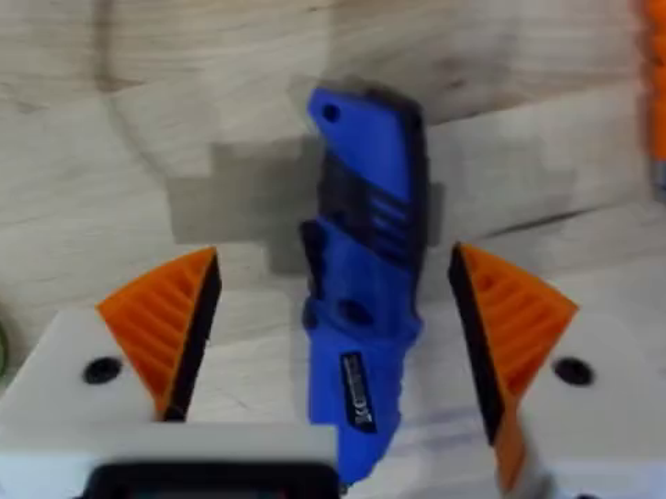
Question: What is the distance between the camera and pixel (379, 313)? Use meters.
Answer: That's 0.219 m.

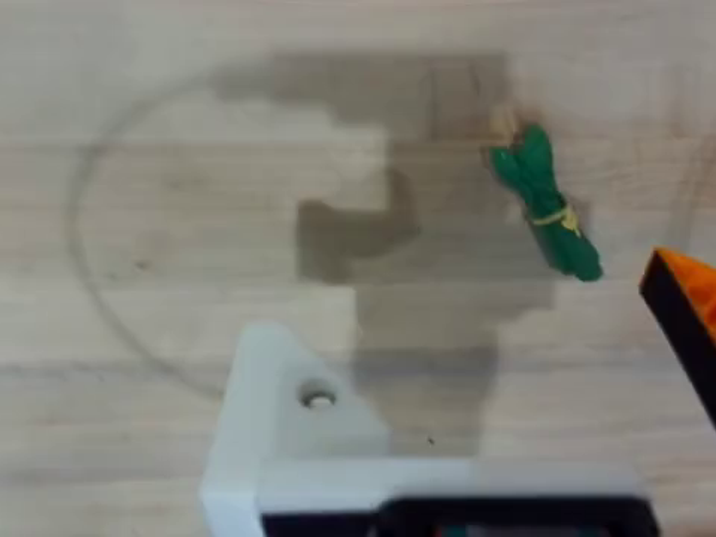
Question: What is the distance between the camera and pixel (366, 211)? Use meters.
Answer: That's 0.346 m.

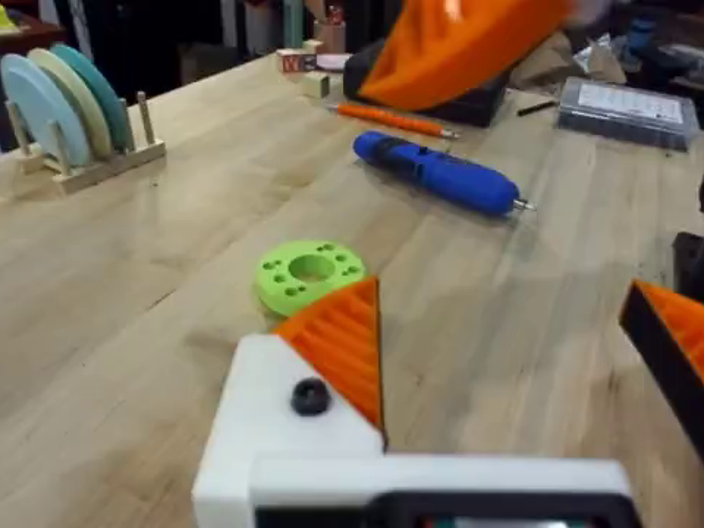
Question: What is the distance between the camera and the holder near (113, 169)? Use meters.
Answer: That's 0.589 m.

